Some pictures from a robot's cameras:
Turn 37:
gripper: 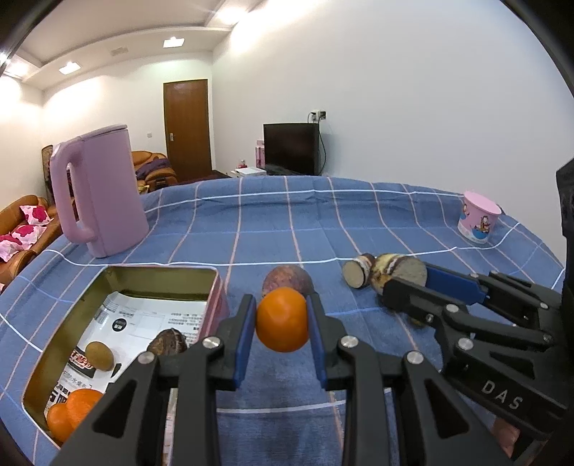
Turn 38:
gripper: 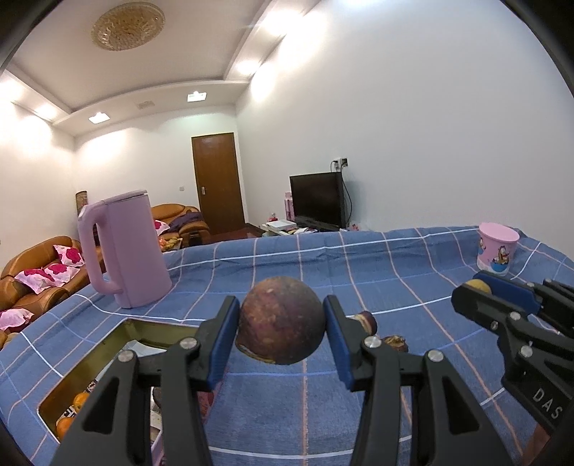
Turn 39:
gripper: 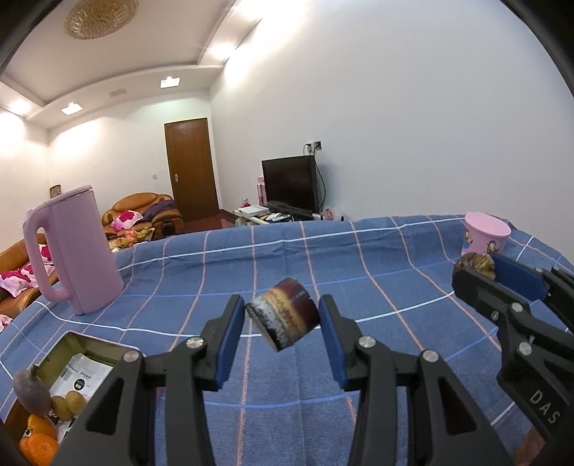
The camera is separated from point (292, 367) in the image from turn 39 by 0.185 m.
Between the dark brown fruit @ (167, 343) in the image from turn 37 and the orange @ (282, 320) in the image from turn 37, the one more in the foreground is the orange.
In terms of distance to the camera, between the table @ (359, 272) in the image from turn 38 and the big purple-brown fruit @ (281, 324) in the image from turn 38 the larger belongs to the table.
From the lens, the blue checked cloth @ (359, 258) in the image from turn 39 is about 0.350 m away.
